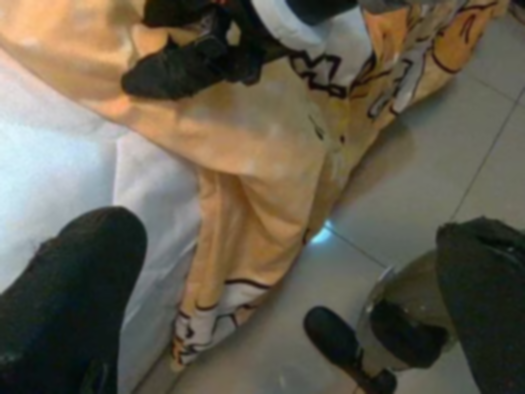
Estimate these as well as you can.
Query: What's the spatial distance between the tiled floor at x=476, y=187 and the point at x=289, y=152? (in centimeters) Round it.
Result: 79cm
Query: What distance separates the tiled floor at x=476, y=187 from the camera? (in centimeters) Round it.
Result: 99cm
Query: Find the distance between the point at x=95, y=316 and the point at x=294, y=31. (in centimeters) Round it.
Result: 16cm
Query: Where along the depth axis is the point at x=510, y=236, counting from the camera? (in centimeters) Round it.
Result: 9cm
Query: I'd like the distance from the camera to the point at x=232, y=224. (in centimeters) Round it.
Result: 37cm
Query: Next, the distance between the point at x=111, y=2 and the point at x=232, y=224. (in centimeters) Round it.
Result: 18cm
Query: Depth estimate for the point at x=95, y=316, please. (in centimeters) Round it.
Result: 7cm
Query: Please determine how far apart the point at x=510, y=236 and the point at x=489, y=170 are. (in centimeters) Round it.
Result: 102cm
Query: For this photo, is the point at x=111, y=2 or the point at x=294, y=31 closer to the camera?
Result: the point at x=294, y=31
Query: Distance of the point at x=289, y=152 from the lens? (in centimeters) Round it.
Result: 32cm
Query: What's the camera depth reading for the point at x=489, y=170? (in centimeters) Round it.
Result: 101cm
